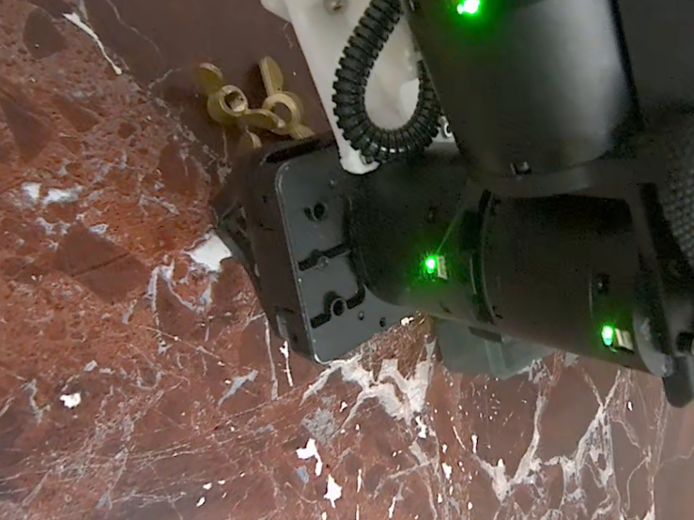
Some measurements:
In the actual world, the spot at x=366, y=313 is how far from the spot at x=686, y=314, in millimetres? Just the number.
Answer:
116
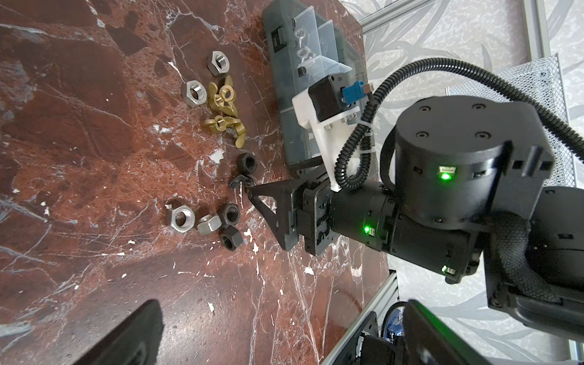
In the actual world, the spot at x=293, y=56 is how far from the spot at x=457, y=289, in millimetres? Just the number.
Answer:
714
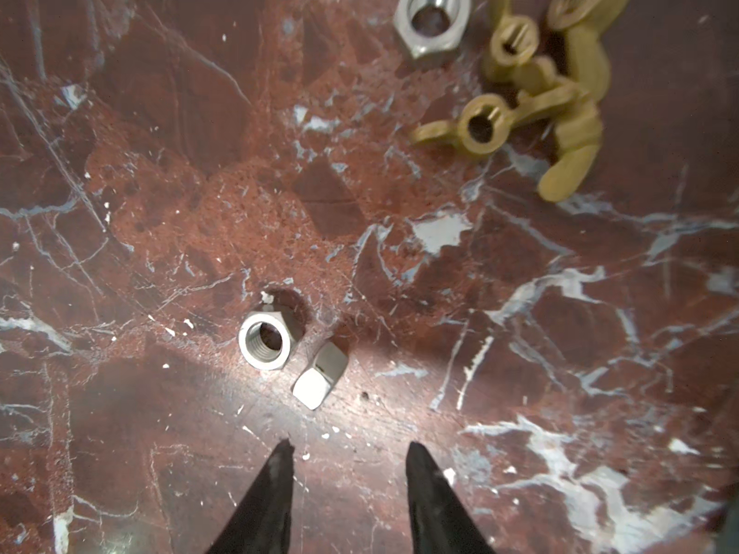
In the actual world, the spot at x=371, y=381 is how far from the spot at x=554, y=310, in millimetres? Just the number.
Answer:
77
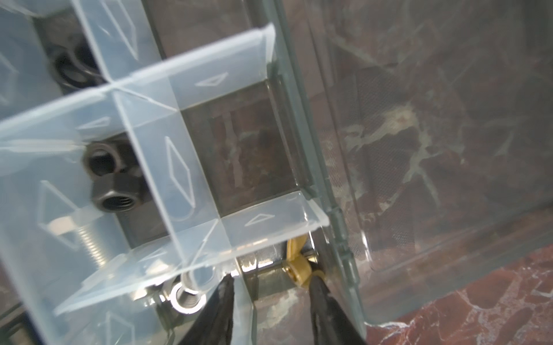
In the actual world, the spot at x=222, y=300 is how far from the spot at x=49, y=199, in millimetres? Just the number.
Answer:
99
